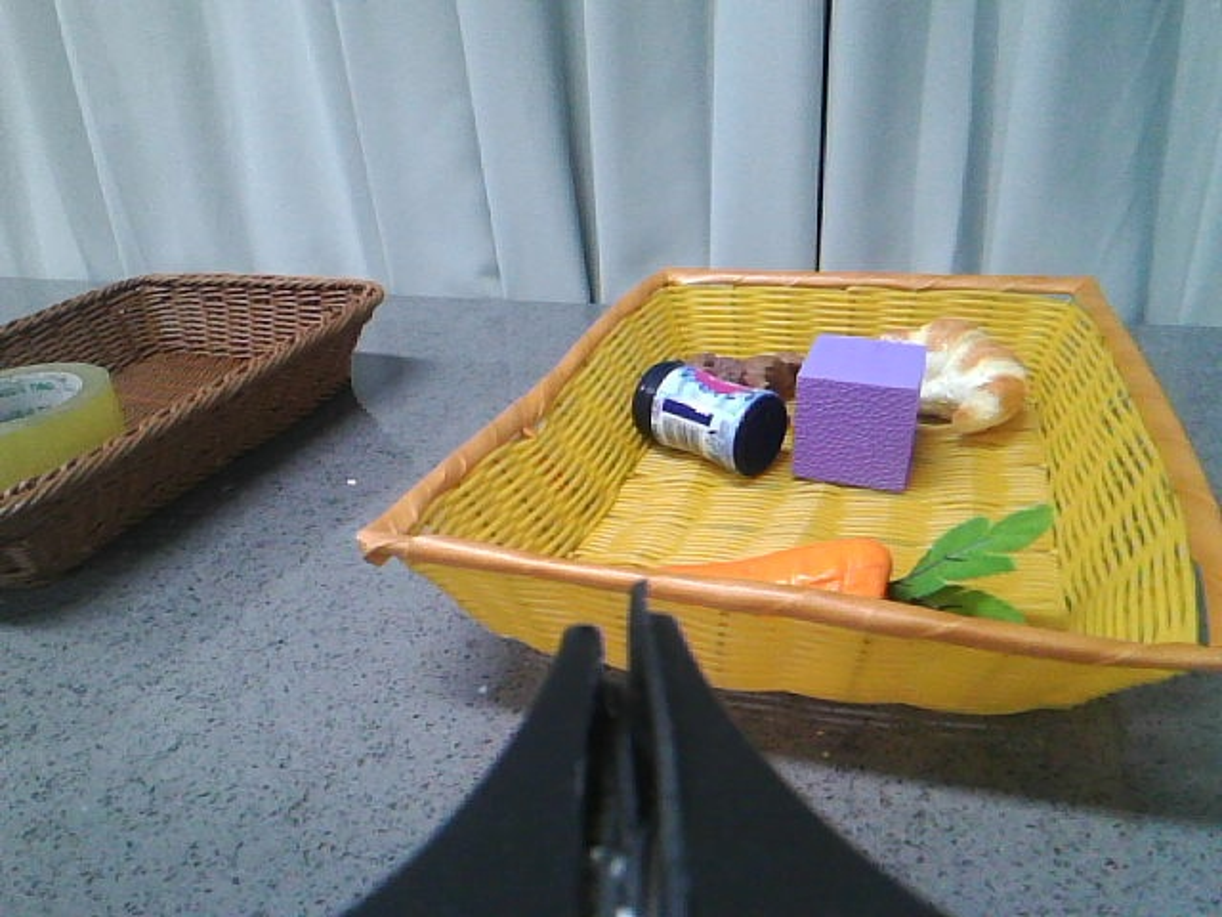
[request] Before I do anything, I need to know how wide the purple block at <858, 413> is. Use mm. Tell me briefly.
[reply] Measured across, the purple block at <858, 413> comes to 58 mm.
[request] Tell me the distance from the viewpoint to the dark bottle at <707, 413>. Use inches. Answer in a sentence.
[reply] The dark bottle at <707, 413> is at a depth of 19.7 in.
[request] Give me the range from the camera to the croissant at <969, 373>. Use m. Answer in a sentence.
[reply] The distance between the lens and the croissant at <969, 373> is 0.524 m.
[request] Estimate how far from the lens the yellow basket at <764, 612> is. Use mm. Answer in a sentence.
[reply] The distance from the camera to the yellow basket at <764, 612> is 298 mm.
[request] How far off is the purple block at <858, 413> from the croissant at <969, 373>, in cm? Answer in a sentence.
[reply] The real-world distance between the croissant at <969, 373> and the purple block at <858, 413> is approximately 9.2 cm.
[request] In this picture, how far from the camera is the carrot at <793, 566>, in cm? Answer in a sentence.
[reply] Relative to the camera, the carrot at <793, 566> sits at a depth of 36.6 cm.
